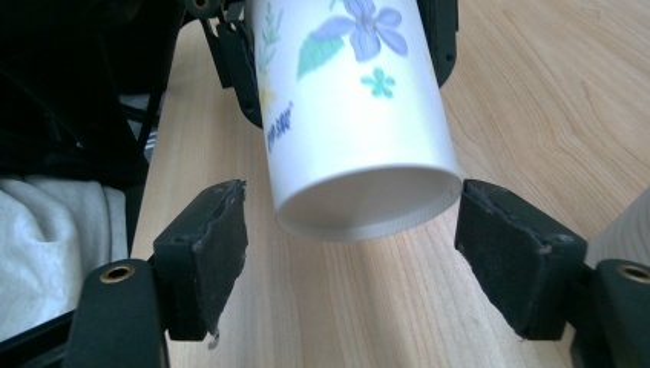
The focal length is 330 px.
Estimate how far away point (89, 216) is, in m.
0.284
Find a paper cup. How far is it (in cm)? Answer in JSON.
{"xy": [364, 166], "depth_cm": 8.0}
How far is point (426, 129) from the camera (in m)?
0.087
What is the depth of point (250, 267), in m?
0.212
